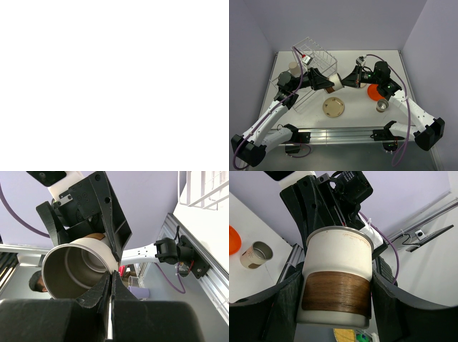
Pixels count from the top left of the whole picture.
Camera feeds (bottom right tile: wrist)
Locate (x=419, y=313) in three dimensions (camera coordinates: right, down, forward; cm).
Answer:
(2.9, 2.1, 5.3)

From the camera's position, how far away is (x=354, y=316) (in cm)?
9.8

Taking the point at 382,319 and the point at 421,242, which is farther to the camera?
the point at 421,242

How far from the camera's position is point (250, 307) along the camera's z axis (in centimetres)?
6.3

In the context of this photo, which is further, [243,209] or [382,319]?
[243,209]

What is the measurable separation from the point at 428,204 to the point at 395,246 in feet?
0.93

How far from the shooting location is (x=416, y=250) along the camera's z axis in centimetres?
101.2

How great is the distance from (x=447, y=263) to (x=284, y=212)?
123.2 cm

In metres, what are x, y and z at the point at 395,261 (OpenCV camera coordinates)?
(0.387, 0.032, 1.037)

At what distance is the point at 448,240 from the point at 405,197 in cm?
52.6

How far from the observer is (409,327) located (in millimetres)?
62

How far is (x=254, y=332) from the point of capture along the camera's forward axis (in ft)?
0.22

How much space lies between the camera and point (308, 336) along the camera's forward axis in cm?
55.9

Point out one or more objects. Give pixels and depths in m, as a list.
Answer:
- metal cup [336, 277]: 0.106 m

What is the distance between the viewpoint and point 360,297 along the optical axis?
10.6 centimetres

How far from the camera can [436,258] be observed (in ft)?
3.51

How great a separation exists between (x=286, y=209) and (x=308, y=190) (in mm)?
600

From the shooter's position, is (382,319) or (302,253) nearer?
(382,319)
